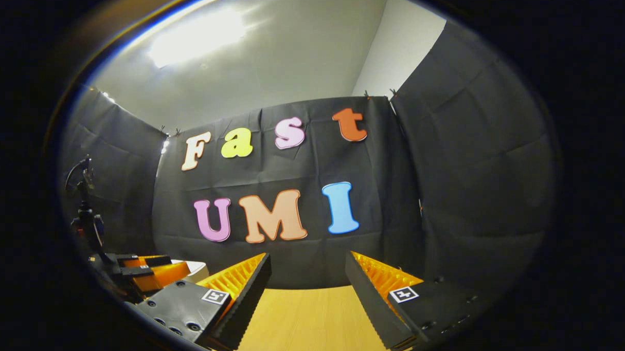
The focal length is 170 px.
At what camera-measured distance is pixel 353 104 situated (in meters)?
1.103

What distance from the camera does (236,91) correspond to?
1.799m

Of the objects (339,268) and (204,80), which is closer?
(339,268)

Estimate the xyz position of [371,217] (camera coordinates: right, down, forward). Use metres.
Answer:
(0.292, 0.222, 0.770)

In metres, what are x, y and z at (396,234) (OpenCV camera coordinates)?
(0.428, 0.320, 0.732)

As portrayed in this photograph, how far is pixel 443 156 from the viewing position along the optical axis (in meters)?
0.643

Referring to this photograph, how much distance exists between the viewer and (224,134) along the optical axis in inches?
43.99

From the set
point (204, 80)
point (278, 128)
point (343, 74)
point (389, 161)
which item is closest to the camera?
point (389, 161)

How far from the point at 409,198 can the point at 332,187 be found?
0.427m

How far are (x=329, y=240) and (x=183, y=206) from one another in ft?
3.220

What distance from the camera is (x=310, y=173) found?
2.947 feet

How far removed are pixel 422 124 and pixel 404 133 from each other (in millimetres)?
166

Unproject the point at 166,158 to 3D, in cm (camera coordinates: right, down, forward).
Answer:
(-127.3, -22.7, 107.9)

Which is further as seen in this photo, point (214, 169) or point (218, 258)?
point (214, 169)

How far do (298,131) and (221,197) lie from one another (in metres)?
0.651

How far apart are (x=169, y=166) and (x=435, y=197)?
1.849 metres

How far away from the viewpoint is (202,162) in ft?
3.355

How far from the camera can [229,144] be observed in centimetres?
105.9

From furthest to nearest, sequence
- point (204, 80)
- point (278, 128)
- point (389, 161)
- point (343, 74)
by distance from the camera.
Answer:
point (343, 74) > point (204, 80) > point (278, 128) > point (389, 161)

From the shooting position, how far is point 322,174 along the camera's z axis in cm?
89.1

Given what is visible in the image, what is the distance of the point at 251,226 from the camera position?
2.690 ft

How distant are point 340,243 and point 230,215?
0.624 m
